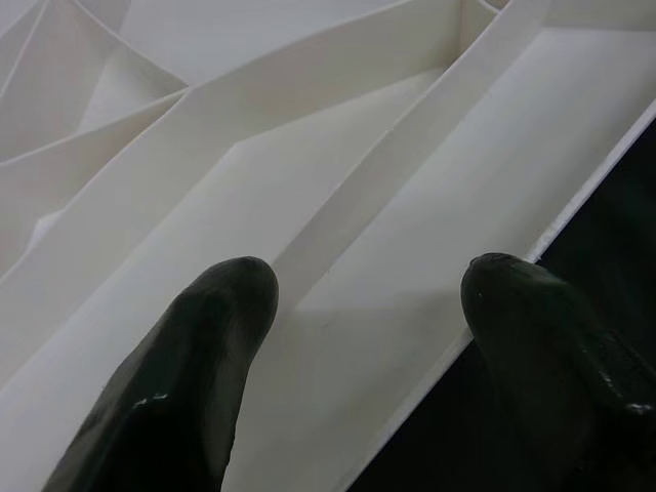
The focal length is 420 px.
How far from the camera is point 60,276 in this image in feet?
0.532

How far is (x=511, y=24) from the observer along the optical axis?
0.469ft

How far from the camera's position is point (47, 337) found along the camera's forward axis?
0.163 m

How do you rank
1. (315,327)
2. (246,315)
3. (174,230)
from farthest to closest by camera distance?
(174,230) > (315,327) > (246,315)

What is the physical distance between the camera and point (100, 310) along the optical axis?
0.164 metres

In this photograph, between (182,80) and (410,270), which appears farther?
(182,80)

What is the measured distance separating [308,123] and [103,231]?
0.308ft

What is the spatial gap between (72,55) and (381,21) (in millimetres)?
152

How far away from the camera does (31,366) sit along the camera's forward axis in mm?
158

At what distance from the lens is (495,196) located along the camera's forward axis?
0.133 m

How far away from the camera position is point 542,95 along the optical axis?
14.6 centimetres

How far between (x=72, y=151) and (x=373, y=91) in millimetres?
128

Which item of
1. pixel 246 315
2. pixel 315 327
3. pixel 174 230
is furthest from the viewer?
pixel 174 230

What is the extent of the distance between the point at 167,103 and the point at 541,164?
14.3 cm

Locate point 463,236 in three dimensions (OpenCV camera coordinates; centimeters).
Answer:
(4.1, -0.3, 12.8)

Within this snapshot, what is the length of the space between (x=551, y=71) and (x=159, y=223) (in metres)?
0.165

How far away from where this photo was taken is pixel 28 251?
15.5 centimetres

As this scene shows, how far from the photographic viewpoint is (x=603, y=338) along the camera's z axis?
6.2 centimetres

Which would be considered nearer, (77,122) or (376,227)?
(376,227)

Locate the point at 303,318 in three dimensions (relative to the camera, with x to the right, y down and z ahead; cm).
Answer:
(-0.8, 2.3, 13.0)

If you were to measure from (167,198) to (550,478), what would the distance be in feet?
0.535

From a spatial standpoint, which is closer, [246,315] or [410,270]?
[246,315]

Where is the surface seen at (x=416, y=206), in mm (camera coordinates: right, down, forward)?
(29, -13, 140)
